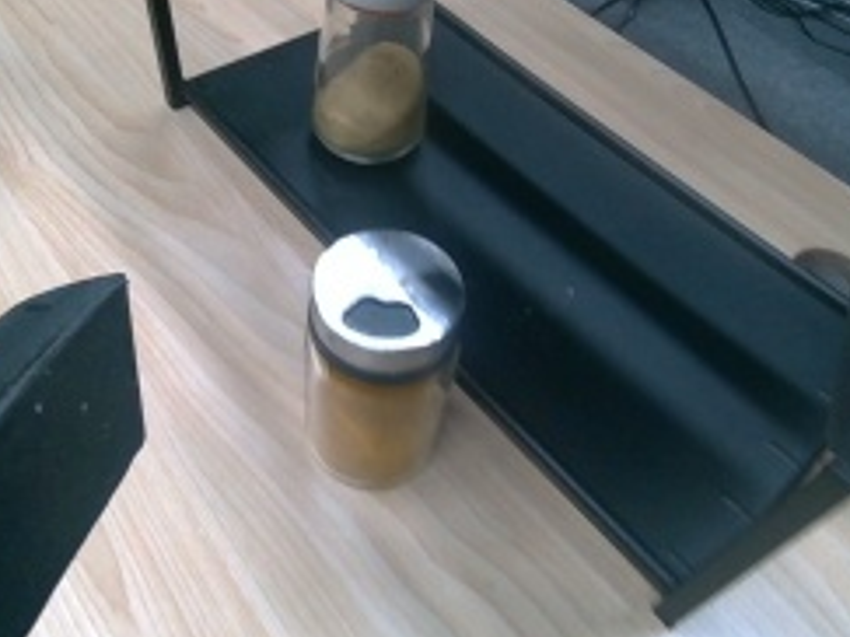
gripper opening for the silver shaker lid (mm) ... 53
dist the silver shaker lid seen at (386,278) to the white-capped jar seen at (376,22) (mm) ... 159
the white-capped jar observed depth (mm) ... 374
